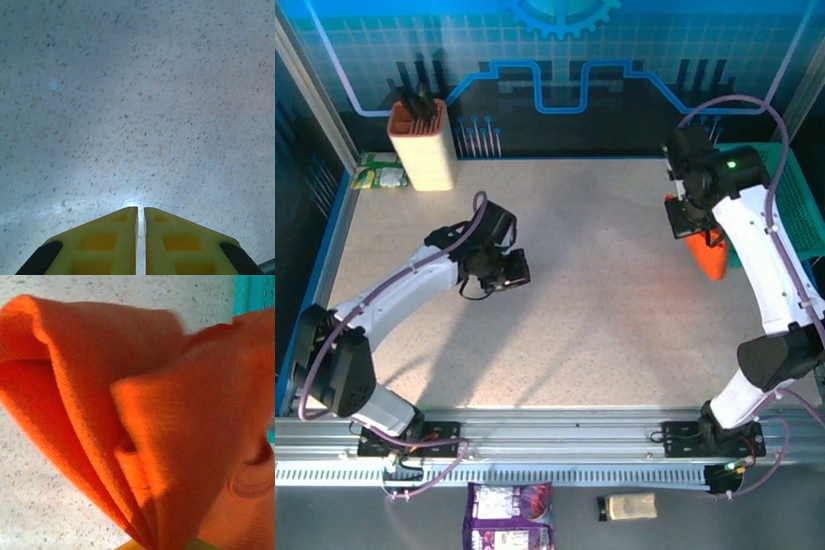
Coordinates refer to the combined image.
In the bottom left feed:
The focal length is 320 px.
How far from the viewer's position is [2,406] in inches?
13.38

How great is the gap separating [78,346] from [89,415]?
1.7 cm

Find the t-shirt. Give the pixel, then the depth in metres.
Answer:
(146, 422), 0.077 metres

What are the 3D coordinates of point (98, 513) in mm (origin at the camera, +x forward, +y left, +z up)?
(360, 44, -113)

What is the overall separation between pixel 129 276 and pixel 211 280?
0.319ft

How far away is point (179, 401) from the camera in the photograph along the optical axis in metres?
0.081

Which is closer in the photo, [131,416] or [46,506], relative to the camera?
[131,416]

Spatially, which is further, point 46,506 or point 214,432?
point 46,506

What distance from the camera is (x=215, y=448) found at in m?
0.086

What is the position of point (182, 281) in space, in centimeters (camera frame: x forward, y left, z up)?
(37.3, -5.1, 14.9)

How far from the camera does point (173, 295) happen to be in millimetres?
371

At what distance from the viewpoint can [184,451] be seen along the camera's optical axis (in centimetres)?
7.9

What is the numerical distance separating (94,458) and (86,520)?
1.003ft

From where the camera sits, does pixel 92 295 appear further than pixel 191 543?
Yes

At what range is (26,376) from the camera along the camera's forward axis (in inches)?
3.23

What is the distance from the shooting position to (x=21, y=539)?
0.345 m

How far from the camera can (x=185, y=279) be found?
0.373 meters

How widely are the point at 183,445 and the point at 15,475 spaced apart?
30.3cm
